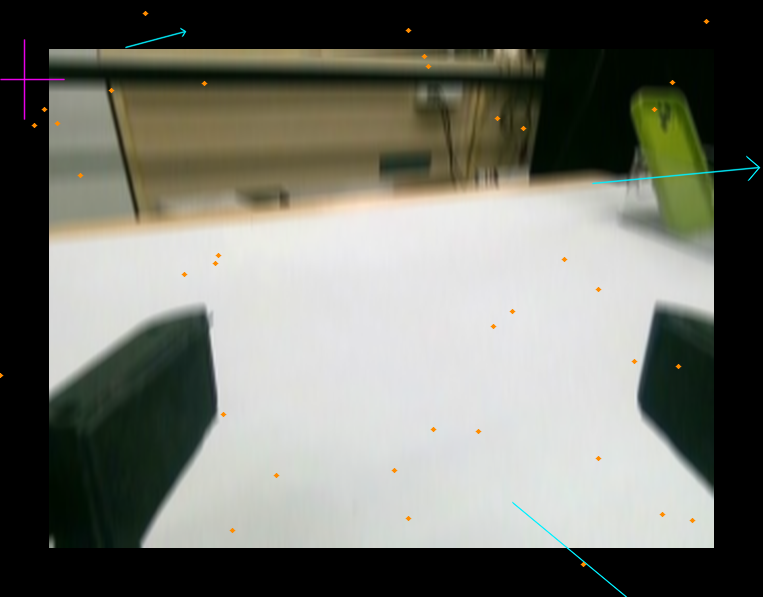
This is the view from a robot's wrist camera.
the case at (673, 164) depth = 439 millimeters
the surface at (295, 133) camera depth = 1427 millimeters
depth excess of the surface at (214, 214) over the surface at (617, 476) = 315 millimeters
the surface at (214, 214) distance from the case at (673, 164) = 484 millimeters
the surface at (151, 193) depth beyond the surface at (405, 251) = 944 millimeters
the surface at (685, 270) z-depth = 396 millimeters
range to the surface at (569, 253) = 416 millimeters
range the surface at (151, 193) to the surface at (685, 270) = 1381 millimeters
